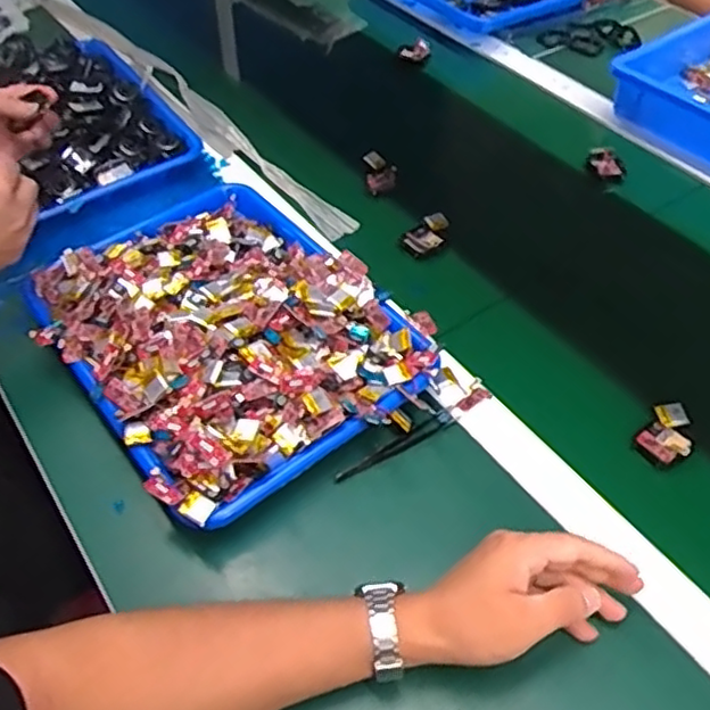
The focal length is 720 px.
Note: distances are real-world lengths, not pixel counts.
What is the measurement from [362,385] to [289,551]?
0.464 feet

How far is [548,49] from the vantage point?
3.197 feet

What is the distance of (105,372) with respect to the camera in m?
0.572

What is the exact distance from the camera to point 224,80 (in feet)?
5.289

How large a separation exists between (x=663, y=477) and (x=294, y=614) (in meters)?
0.309

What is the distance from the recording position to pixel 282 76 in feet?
4.886

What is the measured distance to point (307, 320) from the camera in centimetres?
59.0

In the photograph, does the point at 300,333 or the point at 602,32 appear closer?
the point at 300,333

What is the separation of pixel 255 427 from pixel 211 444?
0.116 feet

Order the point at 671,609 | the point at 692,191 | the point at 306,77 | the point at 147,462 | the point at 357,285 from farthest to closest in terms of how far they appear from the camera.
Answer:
the point at 306,77 → the point at 692,191 → the point at 357,285 → the point at 147,462 → the point at 671,609

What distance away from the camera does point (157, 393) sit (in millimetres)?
552

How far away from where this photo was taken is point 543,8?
974 millimetres

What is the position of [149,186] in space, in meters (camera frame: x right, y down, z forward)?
(-0.224, -0.184, 0.784)

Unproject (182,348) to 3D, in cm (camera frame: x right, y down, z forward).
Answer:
(-13.6, -0.5, 56.6)

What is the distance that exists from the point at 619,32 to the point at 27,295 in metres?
0.819

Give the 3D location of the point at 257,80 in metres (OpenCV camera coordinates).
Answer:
(-0.203, -0.573, 1.498)

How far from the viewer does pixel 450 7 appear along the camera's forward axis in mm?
1018

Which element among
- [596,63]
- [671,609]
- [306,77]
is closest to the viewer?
[671,609]

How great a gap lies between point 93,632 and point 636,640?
0.342 metres

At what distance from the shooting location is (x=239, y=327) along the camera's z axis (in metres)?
0.580

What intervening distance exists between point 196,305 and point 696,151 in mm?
570

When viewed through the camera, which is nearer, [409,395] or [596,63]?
[409,395]

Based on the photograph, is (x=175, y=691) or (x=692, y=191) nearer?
(x=175, y=691)
